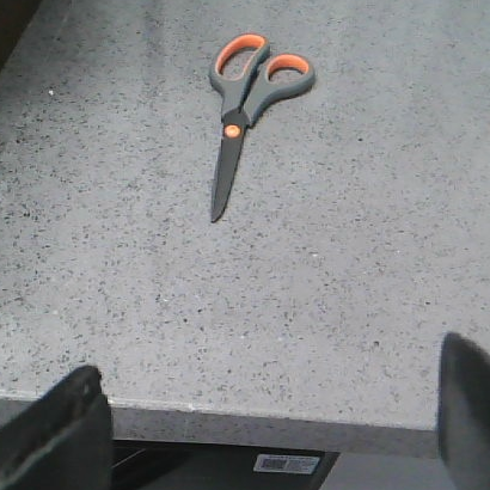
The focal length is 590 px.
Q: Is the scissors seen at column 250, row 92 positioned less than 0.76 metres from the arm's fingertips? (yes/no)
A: yes
